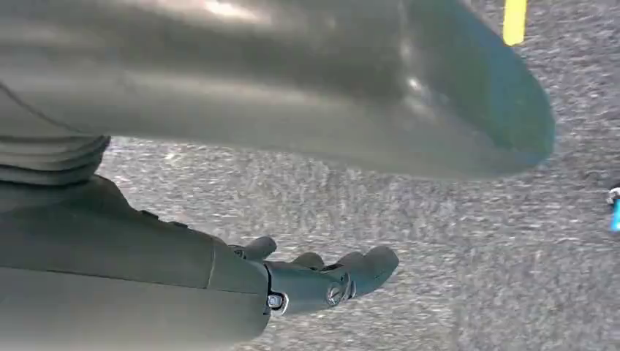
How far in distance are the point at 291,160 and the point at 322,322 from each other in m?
0.44

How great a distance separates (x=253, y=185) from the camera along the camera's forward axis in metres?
0.81

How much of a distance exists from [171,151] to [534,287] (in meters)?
0.95

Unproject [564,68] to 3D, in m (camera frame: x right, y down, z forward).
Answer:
(0.512, -0.221, 0.631)

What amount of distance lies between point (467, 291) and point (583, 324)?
10.07 inches

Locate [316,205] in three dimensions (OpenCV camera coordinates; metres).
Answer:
(0.015, 0.069, 0.782)

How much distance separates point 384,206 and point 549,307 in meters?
0.44

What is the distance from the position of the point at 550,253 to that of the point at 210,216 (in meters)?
0.82

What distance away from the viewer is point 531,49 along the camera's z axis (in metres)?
0.64

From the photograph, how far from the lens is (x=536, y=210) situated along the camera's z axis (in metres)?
0.69

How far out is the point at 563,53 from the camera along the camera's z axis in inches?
24.70

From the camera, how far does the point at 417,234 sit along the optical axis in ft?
2.45

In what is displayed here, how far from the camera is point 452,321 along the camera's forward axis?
2.528 feet

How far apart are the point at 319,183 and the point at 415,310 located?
398mm

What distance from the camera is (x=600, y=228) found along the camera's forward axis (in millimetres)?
672

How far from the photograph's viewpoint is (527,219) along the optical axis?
2.282ft

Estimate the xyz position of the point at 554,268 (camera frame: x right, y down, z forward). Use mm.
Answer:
(549, 205, 704)

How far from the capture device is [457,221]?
2.376ft
